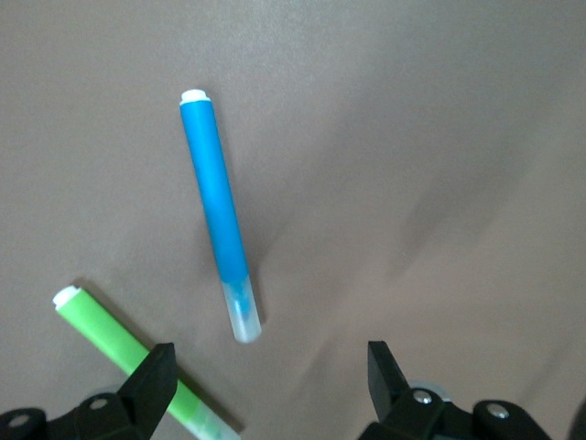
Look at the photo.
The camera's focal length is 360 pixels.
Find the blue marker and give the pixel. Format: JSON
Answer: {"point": [218, 214]}
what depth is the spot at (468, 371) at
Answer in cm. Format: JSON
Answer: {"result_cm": 22.2}
